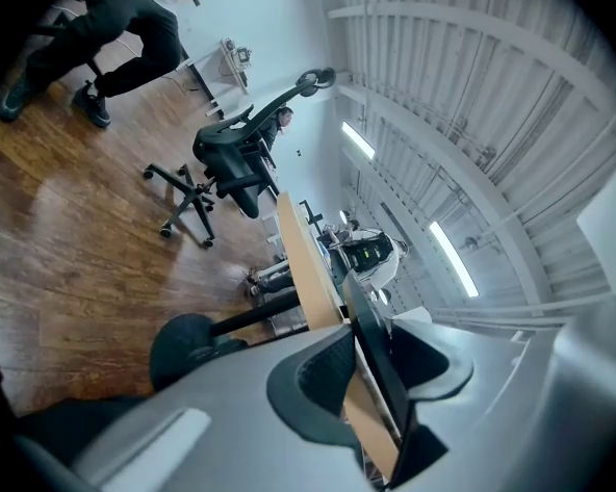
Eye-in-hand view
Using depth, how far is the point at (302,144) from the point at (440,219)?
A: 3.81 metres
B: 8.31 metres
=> A
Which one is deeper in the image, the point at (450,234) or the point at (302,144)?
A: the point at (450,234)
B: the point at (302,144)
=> B
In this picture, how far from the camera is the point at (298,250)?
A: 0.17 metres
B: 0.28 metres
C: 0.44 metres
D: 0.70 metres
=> A
